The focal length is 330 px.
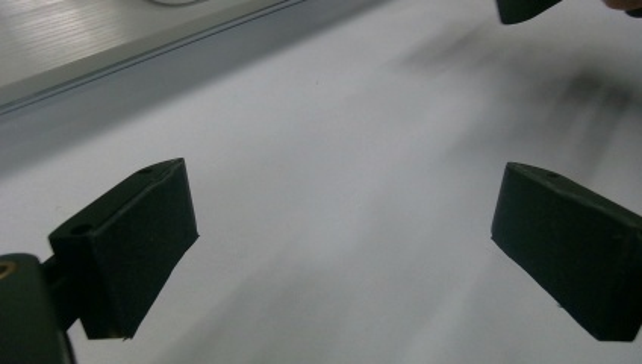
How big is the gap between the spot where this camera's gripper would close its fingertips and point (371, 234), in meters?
0.040

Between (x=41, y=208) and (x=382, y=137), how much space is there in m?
0.166

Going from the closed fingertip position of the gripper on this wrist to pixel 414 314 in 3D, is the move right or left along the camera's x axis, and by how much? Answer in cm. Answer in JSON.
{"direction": "right", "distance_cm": 2.6}

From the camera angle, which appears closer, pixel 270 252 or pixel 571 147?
pixel 270 252

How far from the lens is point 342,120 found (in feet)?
0.629

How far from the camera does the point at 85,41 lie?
0.193 m

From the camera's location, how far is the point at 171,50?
0.219 meters

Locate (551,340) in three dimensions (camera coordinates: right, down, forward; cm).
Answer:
(8.9, 6.1, 12.5)

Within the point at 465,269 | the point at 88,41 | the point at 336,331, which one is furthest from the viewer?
the point at 88,41

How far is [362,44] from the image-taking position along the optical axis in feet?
0.800

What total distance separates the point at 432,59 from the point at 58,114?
9.39 inches

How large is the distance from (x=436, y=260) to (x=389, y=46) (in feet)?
0.563

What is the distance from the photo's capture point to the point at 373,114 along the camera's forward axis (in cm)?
19.7

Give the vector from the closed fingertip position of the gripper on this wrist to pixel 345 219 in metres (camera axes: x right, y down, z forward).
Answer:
(0.001, 0.011, 0.038)

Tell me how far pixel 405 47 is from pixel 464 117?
0.258ft

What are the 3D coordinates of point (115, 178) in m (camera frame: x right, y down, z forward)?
(-0.095, -0.001, 0.153)

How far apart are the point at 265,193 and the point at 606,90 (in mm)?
262

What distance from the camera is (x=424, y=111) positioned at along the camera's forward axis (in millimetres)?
203

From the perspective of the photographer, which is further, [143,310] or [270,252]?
[270,252]

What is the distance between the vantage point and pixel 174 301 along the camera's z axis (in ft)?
0.398

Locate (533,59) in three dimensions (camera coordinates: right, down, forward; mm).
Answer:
(168, -95, 254)

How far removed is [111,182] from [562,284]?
172 mm

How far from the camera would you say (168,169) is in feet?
0.277

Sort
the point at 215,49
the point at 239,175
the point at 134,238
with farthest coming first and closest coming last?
1. the point at 215,49
2. the point at 239,175
3. the point at 134,238

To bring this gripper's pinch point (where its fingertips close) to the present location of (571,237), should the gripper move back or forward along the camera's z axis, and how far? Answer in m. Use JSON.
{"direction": "back", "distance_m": 0.040}

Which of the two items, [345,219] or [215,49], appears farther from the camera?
[215,49]

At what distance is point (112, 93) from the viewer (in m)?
0.189
